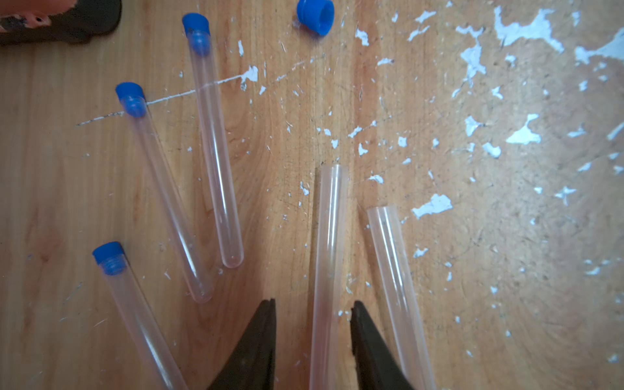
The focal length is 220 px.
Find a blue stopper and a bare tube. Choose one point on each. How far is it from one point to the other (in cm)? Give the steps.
Blue stopper: at (315, 19), depth ~ 12.8 cm
Bare tube: at (382, 215), depth ~ 11.9 cm
Offset across the image ~ 11.2 cm
Depth offset = 12.8 - 11.9 = 0.9 cm
Distance = sqrt(offset across the image**2 + depth offset**2) = sqrt(11.2**2 + 0.9**2) = 11.2 cm
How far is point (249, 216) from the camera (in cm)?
14.7
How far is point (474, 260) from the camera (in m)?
0.113
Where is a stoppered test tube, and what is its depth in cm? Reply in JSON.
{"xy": [109, 255], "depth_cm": 16.3}
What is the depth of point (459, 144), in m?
0.117
